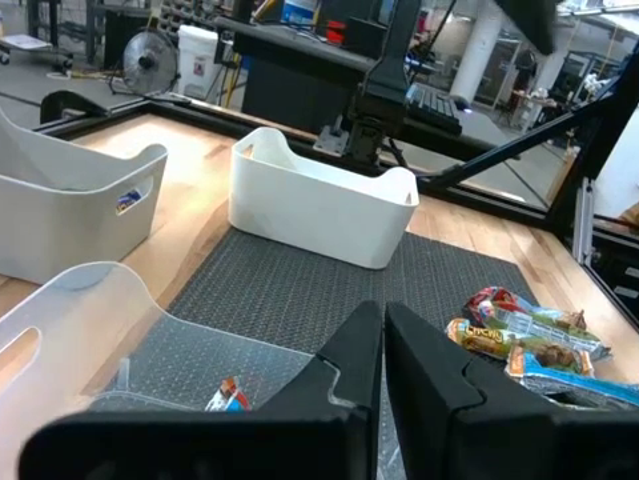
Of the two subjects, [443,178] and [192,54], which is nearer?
[443,178]

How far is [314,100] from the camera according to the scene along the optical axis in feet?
3.824

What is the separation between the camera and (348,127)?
2.721ft

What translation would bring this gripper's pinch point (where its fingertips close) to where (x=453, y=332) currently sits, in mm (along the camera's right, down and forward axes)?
(102, 61, 263)

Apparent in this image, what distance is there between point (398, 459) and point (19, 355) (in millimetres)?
232

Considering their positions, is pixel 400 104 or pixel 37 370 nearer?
pixel 37 370

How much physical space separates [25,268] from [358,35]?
114.2cm

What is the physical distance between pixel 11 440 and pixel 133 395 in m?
0.066

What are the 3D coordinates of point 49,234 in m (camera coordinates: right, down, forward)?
(-0.179, -0.004, 0.295)

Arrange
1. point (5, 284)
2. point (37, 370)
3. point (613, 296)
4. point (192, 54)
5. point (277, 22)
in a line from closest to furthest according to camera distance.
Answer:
point (37, 370), point (5, 284), point (613, 296), point (277, 22), point (192, 54)

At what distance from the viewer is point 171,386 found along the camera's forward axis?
0.263 metres

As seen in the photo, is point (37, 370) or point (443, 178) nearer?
point (37, 370)

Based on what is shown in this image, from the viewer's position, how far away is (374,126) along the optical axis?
71.2 centimetres

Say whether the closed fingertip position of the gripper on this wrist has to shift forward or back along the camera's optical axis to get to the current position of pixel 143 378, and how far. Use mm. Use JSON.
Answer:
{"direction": "forward", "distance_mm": 154}

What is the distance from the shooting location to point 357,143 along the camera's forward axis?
738 mm

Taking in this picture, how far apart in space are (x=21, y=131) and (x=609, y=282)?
89.0 centimetres

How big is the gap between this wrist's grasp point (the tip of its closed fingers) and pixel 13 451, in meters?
0.179

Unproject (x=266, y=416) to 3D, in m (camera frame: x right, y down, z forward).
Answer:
(-0.004, 0.014, 0.035)

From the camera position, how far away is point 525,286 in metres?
0.532

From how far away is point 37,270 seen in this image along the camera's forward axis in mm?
312

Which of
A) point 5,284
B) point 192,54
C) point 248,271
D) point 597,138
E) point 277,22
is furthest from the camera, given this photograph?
point 192,54

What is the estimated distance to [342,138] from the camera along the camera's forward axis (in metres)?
0.817

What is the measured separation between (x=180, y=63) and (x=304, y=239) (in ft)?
11.183

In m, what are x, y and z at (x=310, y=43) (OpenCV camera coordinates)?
(-0.020, -0.481, 1.058)

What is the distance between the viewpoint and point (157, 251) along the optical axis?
1.318 ft

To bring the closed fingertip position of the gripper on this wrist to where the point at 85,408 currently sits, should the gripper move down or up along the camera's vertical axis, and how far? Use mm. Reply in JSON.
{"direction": "down", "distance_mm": 71}

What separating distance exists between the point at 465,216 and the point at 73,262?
1.842 ft
